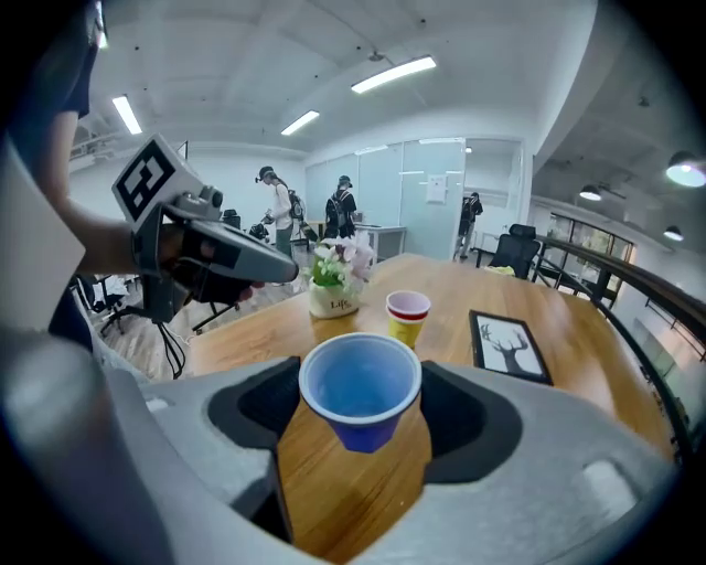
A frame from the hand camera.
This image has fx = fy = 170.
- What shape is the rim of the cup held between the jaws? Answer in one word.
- Round
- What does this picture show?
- It shows a gripper holding a blue cup over a wooden table in an office, with other cups, flowers and a framed picture nearby.
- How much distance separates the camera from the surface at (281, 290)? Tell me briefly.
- I'd estimate 2.141 m.
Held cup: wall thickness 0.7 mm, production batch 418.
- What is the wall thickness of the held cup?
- The wall thickness of the held cup is 0.7 mm.
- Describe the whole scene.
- A gripper holds a blue cup above a wooden table that has stacked cups, a potted bunch of flowers and a framed deer picture on it. A second handheld device with a black and white marker is on the left. Behind the table is a bright office space with several people, glass partitions and ceiling lights.
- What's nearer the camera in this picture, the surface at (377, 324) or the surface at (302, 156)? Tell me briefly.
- The closer one is the surface at (377, 324).
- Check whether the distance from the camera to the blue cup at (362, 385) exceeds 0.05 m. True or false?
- true
